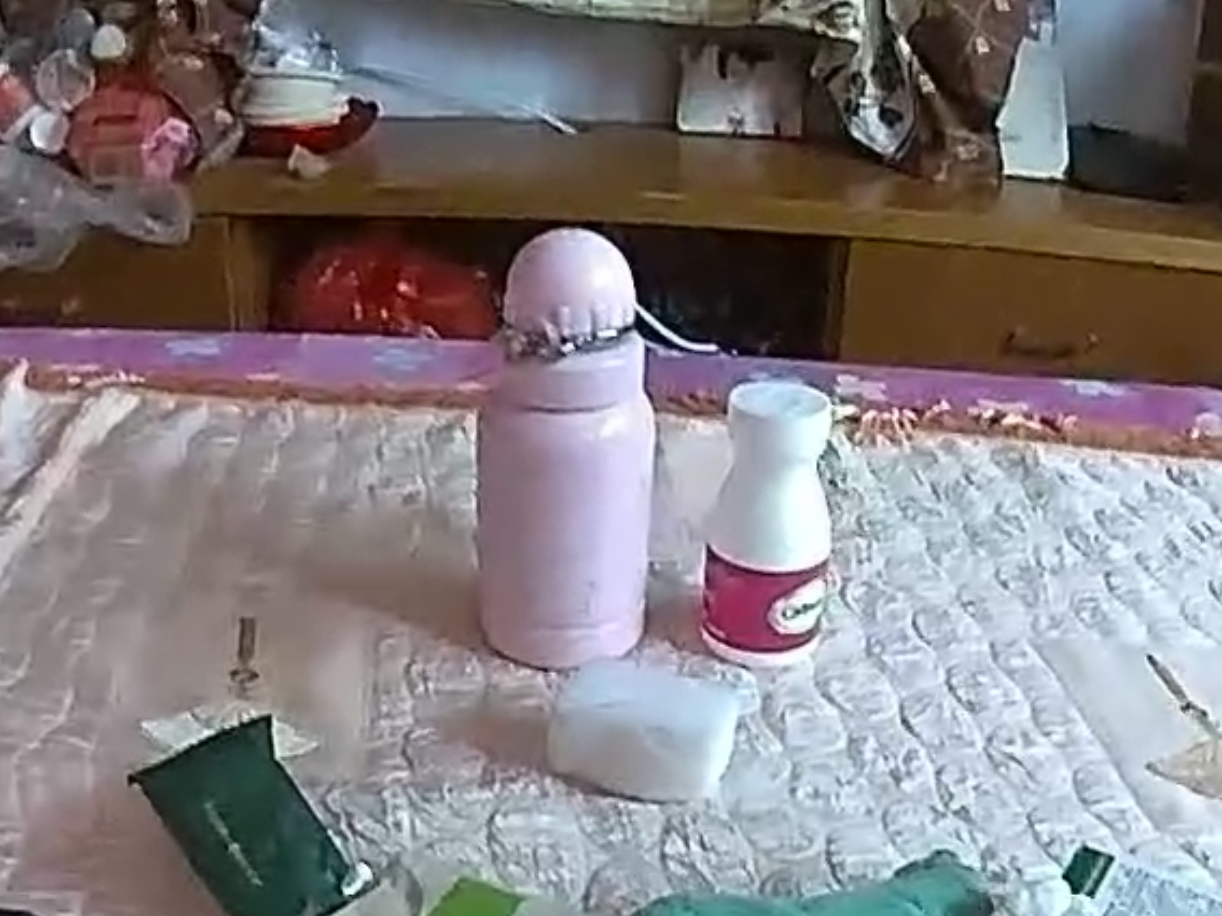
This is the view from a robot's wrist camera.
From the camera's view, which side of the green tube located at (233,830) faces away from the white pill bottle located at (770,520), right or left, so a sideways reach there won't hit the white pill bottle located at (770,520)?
Left
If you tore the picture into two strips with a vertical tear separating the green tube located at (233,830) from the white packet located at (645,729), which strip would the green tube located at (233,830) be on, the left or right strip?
Left
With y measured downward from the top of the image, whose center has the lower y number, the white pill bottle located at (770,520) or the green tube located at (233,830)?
The white pill bottle
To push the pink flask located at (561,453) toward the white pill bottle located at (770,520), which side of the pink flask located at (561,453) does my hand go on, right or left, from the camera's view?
Left
